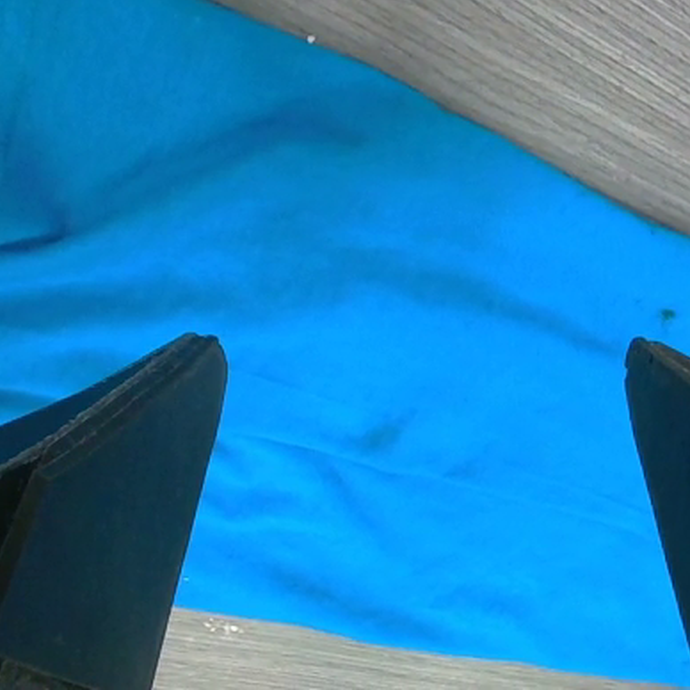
What is the lateral distance, with direction, from the gripper tips to the blue cloth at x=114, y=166?
a. left by 8.6 cm b. right by 8.6 cm
a
